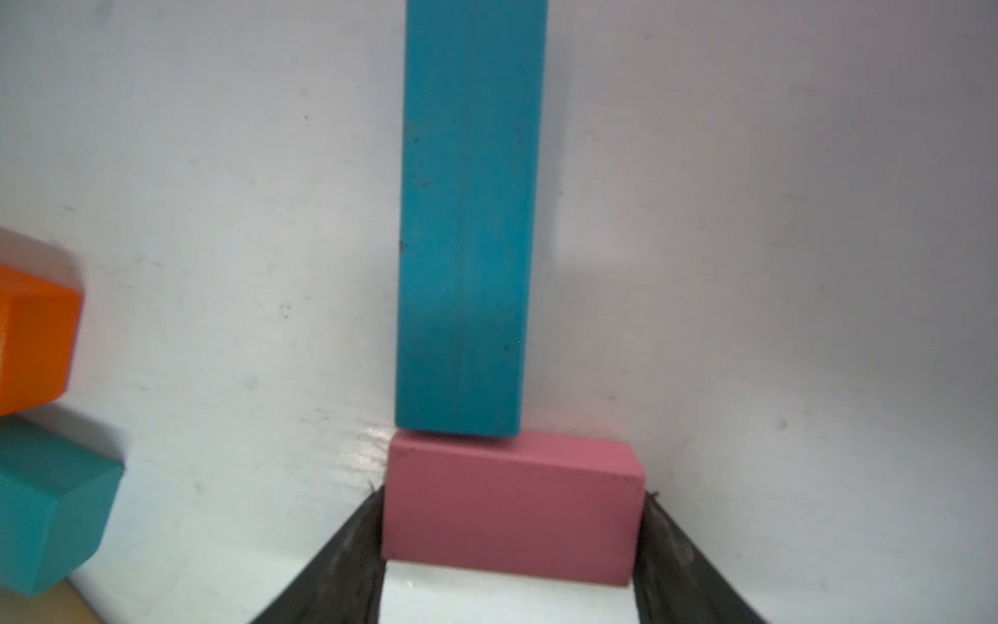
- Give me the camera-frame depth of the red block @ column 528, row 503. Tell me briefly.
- 7.8 cm from the camera.
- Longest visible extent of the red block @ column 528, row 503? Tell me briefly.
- Best guess, 5.7 cm.
